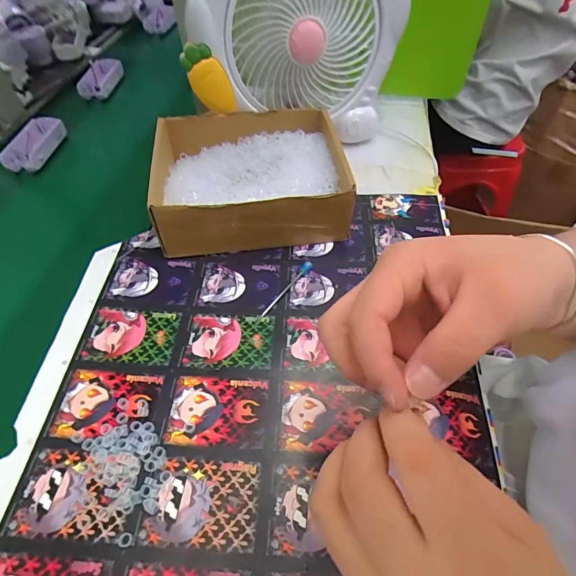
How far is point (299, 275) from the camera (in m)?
0.388
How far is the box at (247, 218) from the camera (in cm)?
45.2
